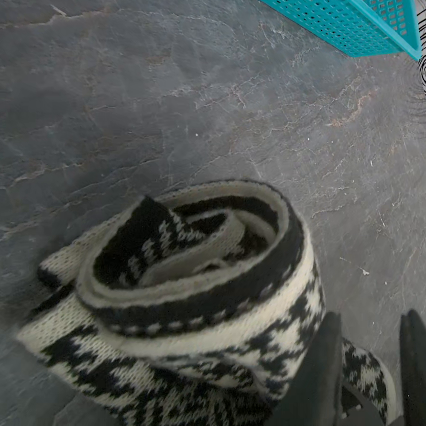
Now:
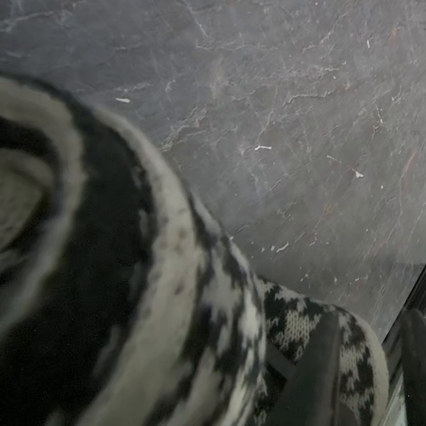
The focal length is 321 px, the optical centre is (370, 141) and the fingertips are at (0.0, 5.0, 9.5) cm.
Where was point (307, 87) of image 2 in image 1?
[325, 204]
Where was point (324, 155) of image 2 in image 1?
[337, 257]
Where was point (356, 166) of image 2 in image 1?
[363, 265]
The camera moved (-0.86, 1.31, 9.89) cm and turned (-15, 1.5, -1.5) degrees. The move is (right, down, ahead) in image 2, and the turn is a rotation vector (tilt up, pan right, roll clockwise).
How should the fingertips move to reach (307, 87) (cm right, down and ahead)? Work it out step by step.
Same point in image 1: (325, 204)
Lens distortion: small, but non-square pixels can throw off triangulation
Depth by eye ≈ 28.3 cm
Right of the camera ≈ -5.6 cm
Down from the camera ≈ -4.4 cm
From the fingertips = (right, down, depth) − fingertips = (-5.6, -4.4, 28.3) − (0.0, 5.0, 9.5) = (-5.6, -9.4, 18.8) cm
Would the fingertips close on that exact spot? no
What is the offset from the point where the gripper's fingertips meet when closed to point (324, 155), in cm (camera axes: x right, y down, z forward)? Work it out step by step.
Same point in image 1: (337, 257)
Lens distortion: small, but non-square pixels can throw off triangulation
Depth by eye ≈ 30.0 cm
Right of the camera = (x − centre x) × depth / focal length = (324 − 370) × 30.0 / 321 = -4.3 cm
Down from the camera = (y − centre y) × depth / focal length = (155 − 141) × 30.0 / 321 = 1.3 cm
From the fingertips = (right, down, depth) − fingertips = (-4.3, 1.3, 30.0) − (0.0, 5.0, 9.5) = (-4.3, -3.7, 20.5) cm
Would the fingertips close on that exact spot? no
